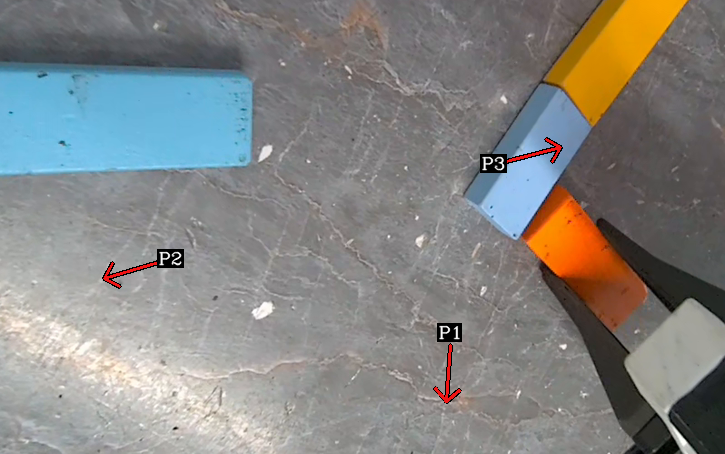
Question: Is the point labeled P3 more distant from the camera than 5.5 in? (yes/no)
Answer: Yes

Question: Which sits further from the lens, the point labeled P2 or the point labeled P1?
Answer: The point labeled P1

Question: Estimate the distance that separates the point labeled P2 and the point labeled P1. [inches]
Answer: 6.6 in

